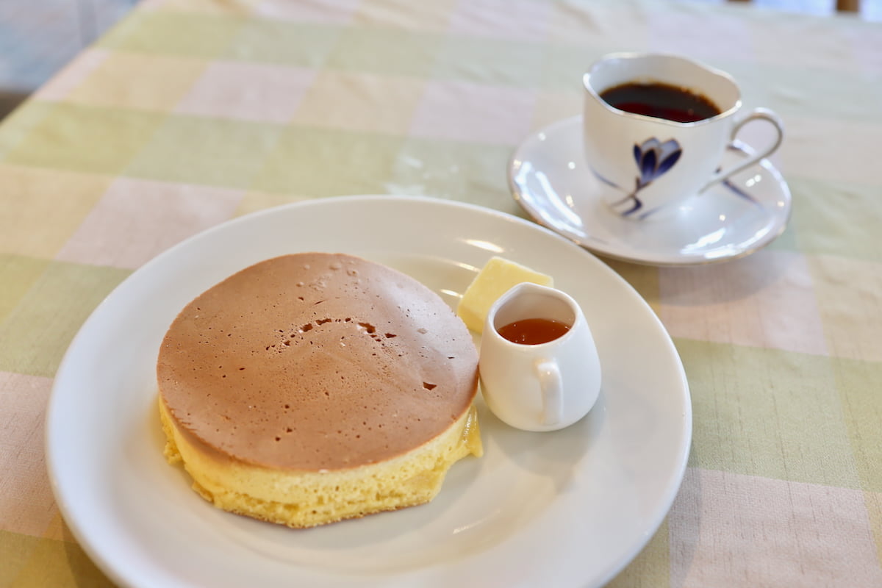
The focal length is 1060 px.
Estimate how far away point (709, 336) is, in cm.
47.8
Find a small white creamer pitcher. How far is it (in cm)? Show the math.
Position in the image: (539, 361)
Edges: (526, 283), (547, 429)
Size in the image = sqrt((547 - 526)^2 + (429 - 283)^2) = 148 px
Actual size: about 5.8 cm
Distance from the camera = focal length * actual size / size in the image = 1060 * 5.8 / 148 = 41.5 cm
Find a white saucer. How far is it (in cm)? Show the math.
Position in the image: (645, 241)
Edges: (511, 182), (783, 230)
Size in the image = sqrt((783 - 511)^2 + (230 - 182)^2) = 276 px
Actual size: about 13.7 cm
Distance from the camera = focal length * actual size / size in the image = 1060 * 13.7 / 276 = 52.6 cm
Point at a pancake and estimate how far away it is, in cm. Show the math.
Position in the image: (318, 390)
Edges: (159, 393), (475, 388)
Size in the image = sqrt((475 - 159)^2 + (393 - 388)^2) = 316 px
Actual size: about 12.3 cm
Distance from the camera = focal length * actual size / size in the image = 1060 * 12.3 / 316 = 41.3 cm
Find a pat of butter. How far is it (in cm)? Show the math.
Position in the image: (494, 289)
Edges: (457, 314), (525, 266)
Size in the image = sqrt((525 - 457)^2 + (314 - 266)^2) = 83 px
Actual size: about 3.6 cm
Distance from the camera = focal length * actual size / size in the image = 1060 * 3.6 / 83 = 46.0 cm
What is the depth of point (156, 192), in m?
0.553
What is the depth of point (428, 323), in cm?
44.2
